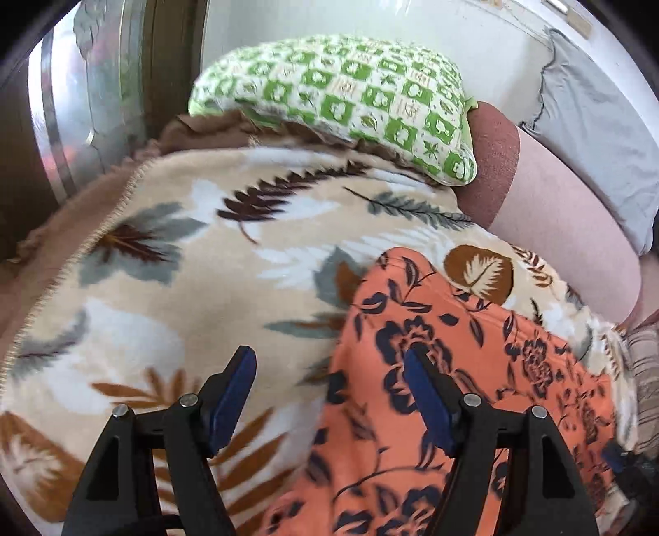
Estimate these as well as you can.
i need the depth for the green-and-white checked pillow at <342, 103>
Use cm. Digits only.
29.0
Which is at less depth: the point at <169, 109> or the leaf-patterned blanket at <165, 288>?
leaf-patterned blanket at <165, 288>
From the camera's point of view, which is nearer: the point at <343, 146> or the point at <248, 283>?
point at <248, 283>
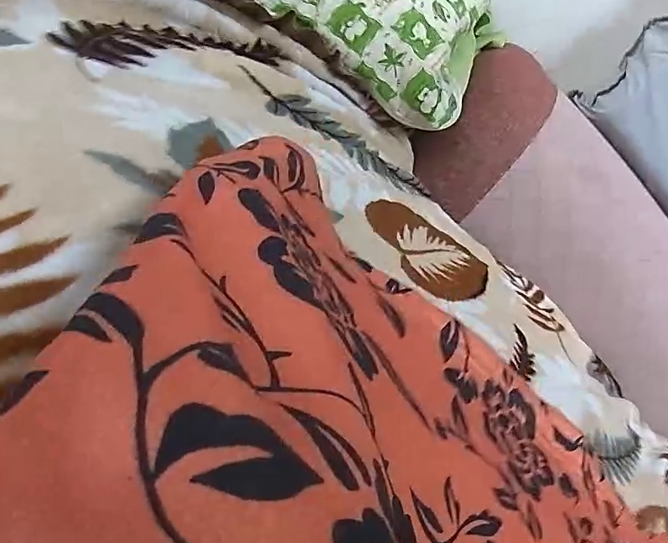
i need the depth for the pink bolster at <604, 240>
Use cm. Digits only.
57.5
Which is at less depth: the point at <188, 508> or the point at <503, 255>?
point at <188, 508>
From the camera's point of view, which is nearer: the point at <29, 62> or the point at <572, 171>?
point at <29, 62>
